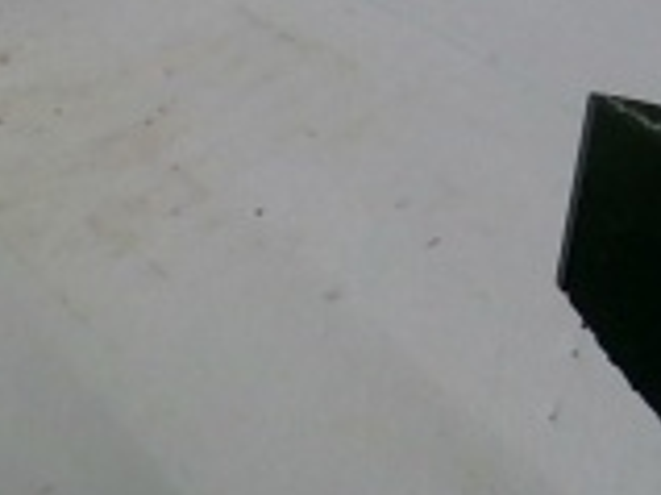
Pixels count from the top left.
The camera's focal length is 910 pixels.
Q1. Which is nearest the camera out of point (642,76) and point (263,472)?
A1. Point (263,472)

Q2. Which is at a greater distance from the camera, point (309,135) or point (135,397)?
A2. Point (309,135)

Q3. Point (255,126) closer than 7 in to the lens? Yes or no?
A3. No

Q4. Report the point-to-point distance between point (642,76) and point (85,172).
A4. 7 in

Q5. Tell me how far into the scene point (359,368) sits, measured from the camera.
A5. 8 in

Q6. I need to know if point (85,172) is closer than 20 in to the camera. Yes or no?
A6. Yes

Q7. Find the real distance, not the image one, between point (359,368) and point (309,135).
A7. 3 in

